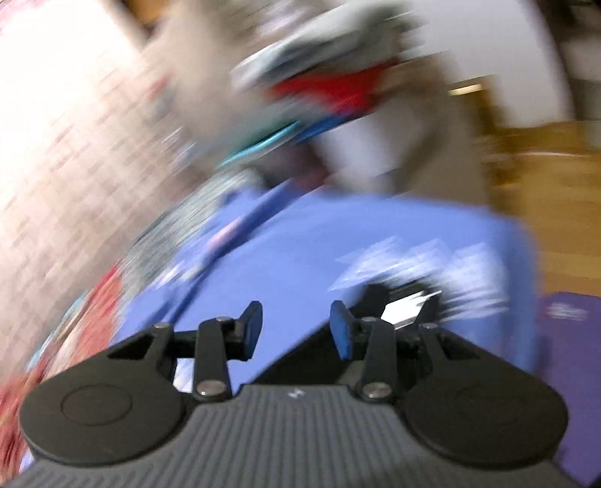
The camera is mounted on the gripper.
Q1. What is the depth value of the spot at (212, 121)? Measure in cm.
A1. roughly 66.5 cm

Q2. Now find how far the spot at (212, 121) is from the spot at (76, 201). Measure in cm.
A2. roughly 91.5 cm

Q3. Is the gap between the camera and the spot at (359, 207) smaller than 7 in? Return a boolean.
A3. false

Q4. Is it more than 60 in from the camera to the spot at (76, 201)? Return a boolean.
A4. false

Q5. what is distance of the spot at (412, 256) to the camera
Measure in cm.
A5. roughly 28.9 cm

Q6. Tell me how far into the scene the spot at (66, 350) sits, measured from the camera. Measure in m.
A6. roughly 0.646 m

